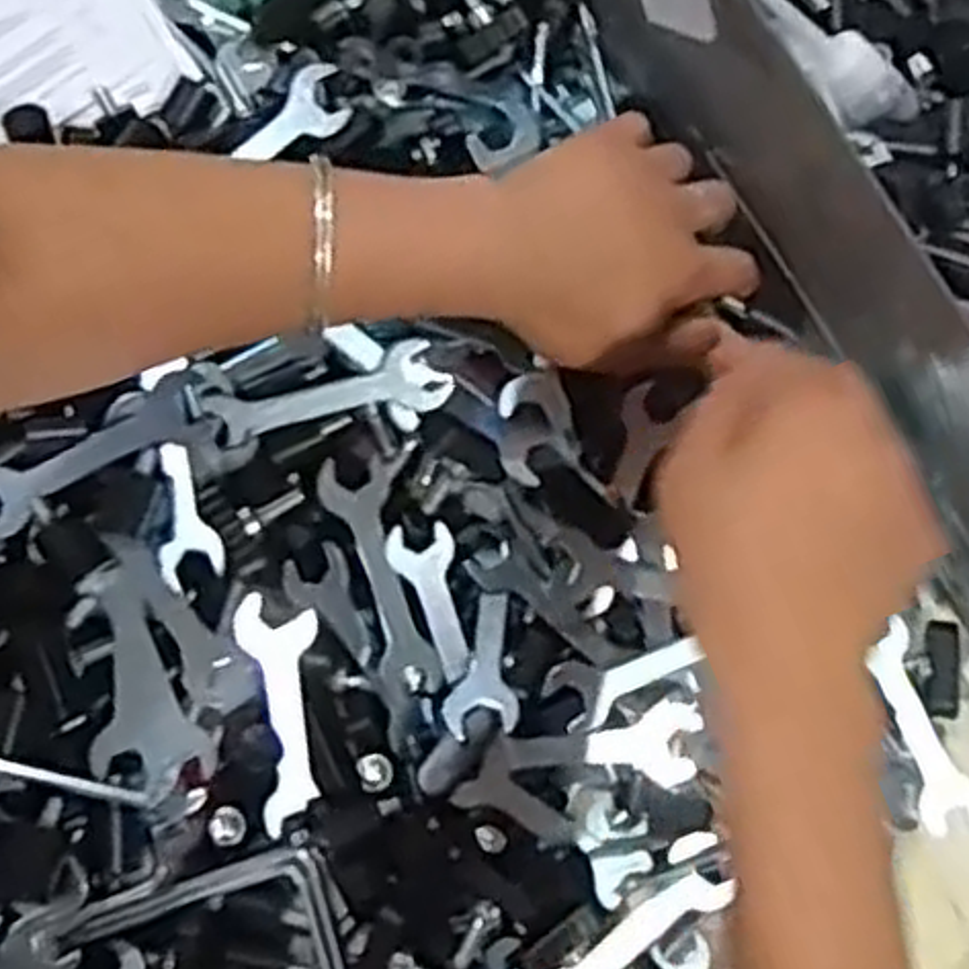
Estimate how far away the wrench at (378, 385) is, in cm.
49.9
